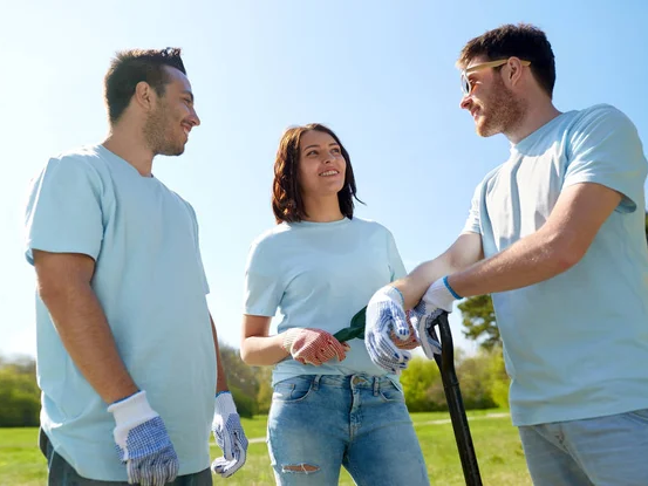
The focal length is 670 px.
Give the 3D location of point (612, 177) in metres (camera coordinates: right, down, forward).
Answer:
(0.88, -0.20, 2.06)

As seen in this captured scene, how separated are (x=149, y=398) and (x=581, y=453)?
1.36m

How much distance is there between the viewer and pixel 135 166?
2.32 meters

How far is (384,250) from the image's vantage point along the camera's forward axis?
311cm

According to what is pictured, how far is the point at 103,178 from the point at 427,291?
1167 millimetres

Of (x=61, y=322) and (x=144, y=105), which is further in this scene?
(x=144, y=105)

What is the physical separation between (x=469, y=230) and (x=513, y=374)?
609 millimetres

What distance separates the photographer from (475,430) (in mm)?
18463

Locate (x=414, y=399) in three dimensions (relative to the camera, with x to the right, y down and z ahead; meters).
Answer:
(2.59, 4.50, 19.30)

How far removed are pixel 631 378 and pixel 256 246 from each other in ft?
5.56

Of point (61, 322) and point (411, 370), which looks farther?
point (411, 370)

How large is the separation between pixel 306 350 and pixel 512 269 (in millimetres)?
878

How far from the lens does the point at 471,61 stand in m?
2.70

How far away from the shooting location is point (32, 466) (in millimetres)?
14960

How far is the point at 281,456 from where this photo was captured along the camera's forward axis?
2.66 m

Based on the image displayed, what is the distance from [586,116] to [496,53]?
1.78 ft

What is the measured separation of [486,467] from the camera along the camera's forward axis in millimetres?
13896

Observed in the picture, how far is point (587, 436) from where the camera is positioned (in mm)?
2095

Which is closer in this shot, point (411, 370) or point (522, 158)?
point (522, 158)

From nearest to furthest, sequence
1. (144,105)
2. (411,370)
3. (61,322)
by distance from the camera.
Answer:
(61,322) < (144,105) < (411,370)

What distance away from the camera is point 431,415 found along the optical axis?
19285 millimetres

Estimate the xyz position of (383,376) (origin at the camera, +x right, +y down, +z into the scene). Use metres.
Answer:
(0.25, 0.55, 2.77)

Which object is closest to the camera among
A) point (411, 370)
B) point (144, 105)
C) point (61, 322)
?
point (61, 322)
